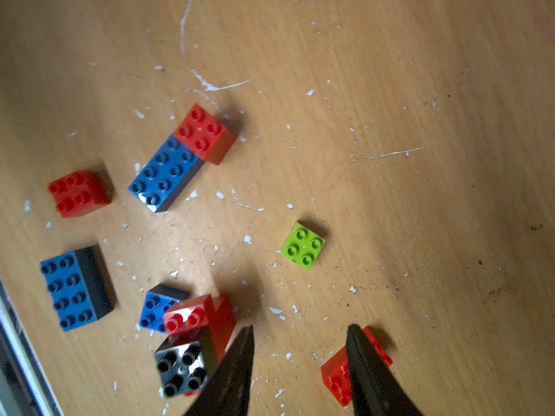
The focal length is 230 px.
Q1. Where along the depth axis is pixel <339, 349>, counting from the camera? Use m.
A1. The camera is 0.236 metres from pixel <339, 349>.

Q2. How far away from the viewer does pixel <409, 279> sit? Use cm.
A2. I'd estimate 23.0 centimetres.

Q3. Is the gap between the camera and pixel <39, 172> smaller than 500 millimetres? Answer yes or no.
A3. Yes

